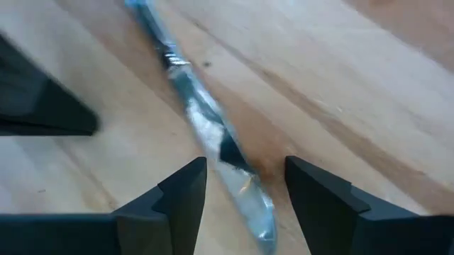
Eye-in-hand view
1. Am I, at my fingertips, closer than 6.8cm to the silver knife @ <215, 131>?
Yes.
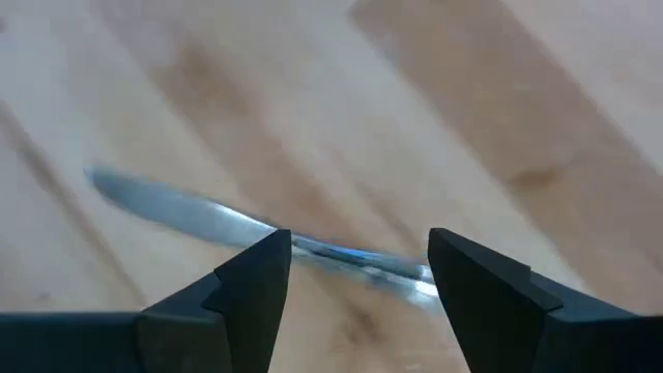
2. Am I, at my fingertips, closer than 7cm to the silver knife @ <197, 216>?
No.
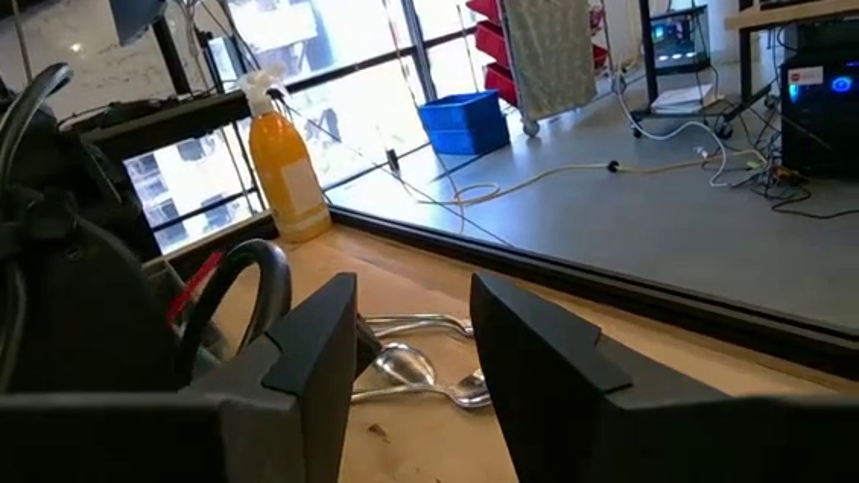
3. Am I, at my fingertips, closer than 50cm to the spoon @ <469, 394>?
Yes.
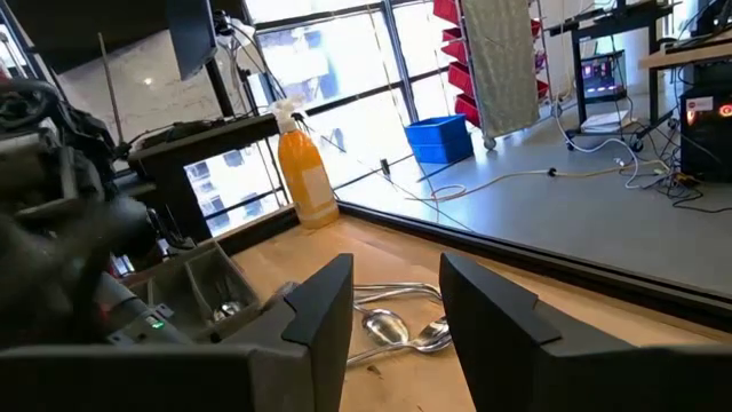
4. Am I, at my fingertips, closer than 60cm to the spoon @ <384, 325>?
Yes.
